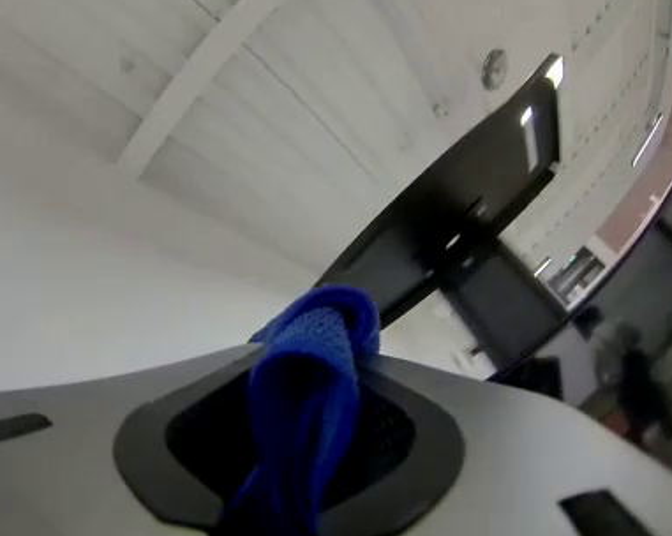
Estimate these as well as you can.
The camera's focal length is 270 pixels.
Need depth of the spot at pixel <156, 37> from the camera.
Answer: 0.632 m
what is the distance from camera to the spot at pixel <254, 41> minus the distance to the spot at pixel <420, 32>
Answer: -0.188 m
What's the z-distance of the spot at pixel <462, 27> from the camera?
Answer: 1.030 m
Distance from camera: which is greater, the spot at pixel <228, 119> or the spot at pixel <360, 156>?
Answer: the spot at pixel <360, 156>
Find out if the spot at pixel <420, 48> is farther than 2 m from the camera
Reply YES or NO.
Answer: NO
